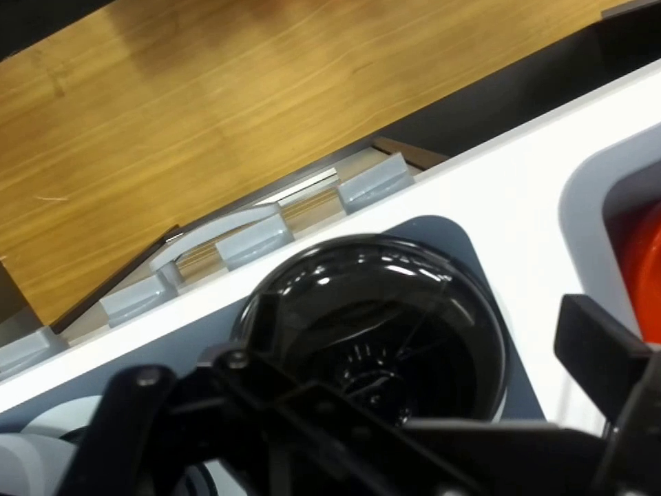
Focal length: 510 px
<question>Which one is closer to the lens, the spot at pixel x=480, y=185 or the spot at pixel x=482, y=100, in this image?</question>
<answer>The spot at pixel x=480, y=185, I think.</answer>
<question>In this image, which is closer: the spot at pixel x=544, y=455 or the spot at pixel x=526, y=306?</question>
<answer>The spot at pixel x=544, y=455, by the look of it.</answer>
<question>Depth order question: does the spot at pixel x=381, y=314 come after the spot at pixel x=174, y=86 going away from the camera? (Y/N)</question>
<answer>N.</answer>
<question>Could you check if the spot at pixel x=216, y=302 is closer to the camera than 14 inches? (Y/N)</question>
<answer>Y.</answer>
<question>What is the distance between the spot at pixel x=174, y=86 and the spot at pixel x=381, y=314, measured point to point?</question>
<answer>About 22.2 inches.</answer>
